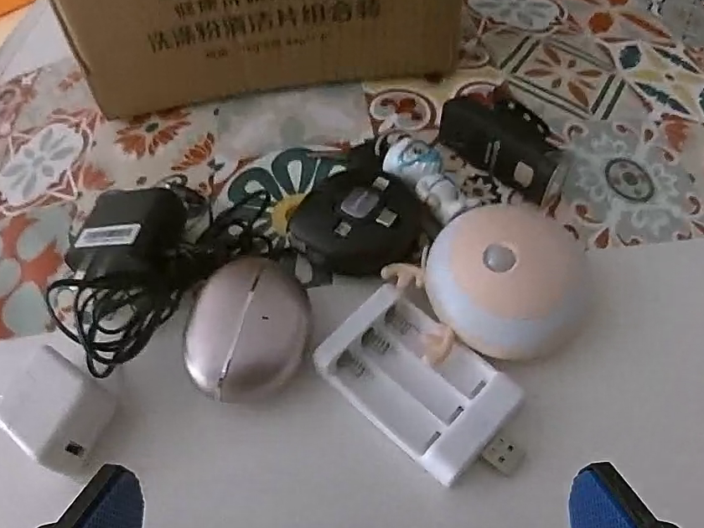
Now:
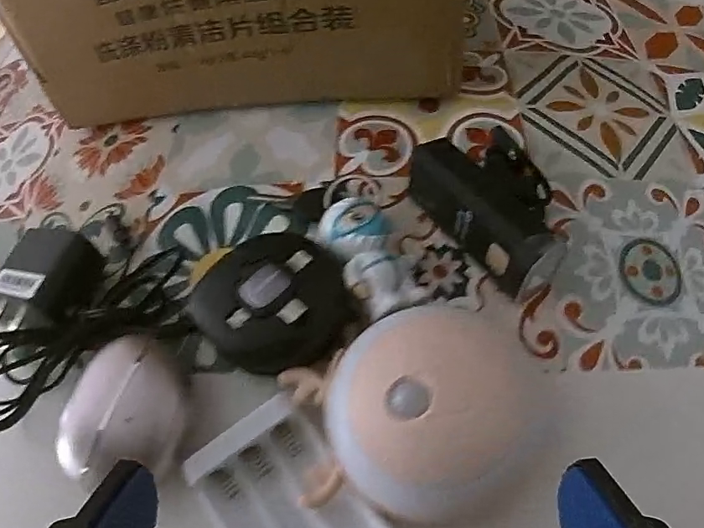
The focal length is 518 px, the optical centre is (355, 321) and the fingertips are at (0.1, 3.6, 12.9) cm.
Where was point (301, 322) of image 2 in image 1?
[395, 225]
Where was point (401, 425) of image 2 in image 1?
[501, 275]
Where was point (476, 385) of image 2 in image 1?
[542, 244]
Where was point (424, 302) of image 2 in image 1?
[478, 206]
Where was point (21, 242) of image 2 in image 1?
[98, 207]
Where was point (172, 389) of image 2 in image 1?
[290, 295]
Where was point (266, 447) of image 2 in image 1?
[379, 329]
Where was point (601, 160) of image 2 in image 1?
[574, 108]
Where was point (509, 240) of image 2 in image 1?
[531, 158]
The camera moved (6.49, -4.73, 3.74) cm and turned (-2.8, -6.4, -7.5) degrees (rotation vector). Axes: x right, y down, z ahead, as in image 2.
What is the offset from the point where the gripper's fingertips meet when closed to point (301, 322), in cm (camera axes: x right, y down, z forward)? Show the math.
Match in image 1: (395, 225)
Lens distortion: small
Without the rotation = (395, 225) rotated by (2.8, 6.4, 7.5) degrees = (469, 207)
Disparity in x = 469 - 301 = 168 px
Pixels from centre = 469 - 355 = 114 px
Depth = (focal length * move right - pixels from centre * move ahead) / disparity = (518 * 6.49 - 114 * 3.74) / 168 = (3361.82 - 426.36) / 168 = 2935.46 / 168 = 17.5 cm
Right of the camera = (x - centre x) * depth / focal length = (301 - 355) * 17.5 / 518 = -1.8 cm
Down from the camera = (y - centre y) * depth / focal length = (322 - 321) * 17.5 / 518 = 0.0 cm
Offset = (right, down, depth) - fingertips = (-1.8, 0.0, 17.5) - (0.1, 3.6, 12.9) = (-1.9, -3.6, 4.6) cm
Is that point where the fingertips would close? no
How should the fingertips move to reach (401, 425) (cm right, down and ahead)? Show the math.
Match in image 1: (501, 275)
Lens distortion: small
Without the rotation = (501, 275) rotated by (2.8, 6.4, 7.5) degrees = (573, 271)
Disparity in x = 573 - 401 = 172 px
Pixels from centre = 573 - 355 = 218 px
Depth = (focal length * move right - pixels from centre * move ahead) / disparity = (518 * 6.49 - 218 * 3.74) / 172 = (3361.82 - 815.32) / 172 = 2546.5 / 172 = 14.8 cm
Right of the camera = (x - centre x) * depth / focal length = (401 - 355) * 14.8 / 518 = 1.3 cm
Down from the camera = (y - centre y) * depth / focal length = (425 - 321) * 14.8 / 518 = 3.0 cm
Offset = (right, down, depth) - fingertips = (1.3, 3.0, 14.8) - (0.1, 3.6, 12.9) = (1.2, -0.6, 1.9) cm
Is that point where the fingertips would close? no
